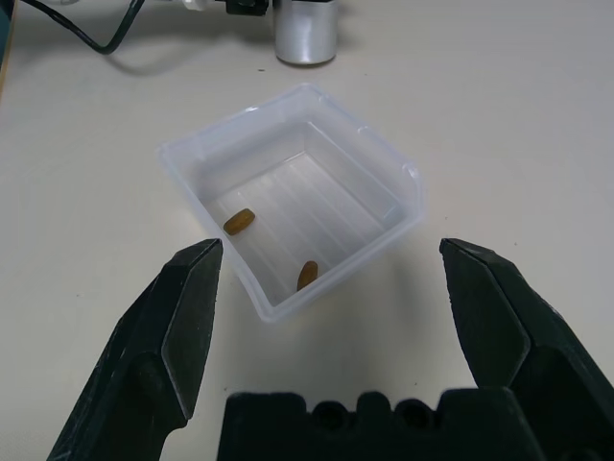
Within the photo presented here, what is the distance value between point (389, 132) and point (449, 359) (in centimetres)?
14.4

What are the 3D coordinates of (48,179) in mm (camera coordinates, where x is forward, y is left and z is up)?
(229, 154, 31)

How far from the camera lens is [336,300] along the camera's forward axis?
17.5cm

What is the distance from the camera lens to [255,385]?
0.151 metres

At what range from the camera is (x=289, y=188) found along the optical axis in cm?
21.1

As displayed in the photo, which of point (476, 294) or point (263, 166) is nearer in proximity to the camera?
point (476, 294)

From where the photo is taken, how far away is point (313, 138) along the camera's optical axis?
0.748 feet

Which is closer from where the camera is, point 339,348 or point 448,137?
point 339,348

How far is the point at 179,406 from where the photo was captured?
8.4 cm

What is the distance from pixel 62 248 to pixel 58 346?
5.5cm

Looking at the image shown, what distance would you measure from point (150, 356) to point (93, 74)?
30.6cm

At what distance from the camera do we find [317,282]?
172mm

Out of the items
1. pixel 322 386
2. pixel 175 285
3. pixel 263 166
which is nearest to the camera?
pixel 175 285

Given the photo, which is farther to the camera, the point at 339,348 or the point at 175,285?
the point at 339,348

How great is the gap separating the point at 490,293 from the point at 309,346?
0.089m

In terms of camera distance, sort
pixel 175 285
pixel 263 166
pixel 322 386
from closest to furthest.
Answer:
pixel 175 285 → pixel 322 386 → pixel 263 166

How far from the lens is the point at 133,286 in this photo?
7.08 inches

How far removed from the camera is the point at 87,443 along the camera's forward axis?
59mm

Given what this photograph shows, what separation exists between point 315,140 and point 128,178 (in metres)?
0.115

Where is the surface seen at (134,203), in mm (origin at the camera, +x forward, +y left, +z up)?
(214, 94, 15)

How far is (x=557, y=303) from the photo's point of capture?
0.171 m

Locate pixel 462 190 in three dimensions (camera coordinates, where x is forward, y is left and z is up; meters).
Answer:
(0.213, -0.091, 0.022)

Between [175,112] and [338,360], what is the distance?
0.671 feet
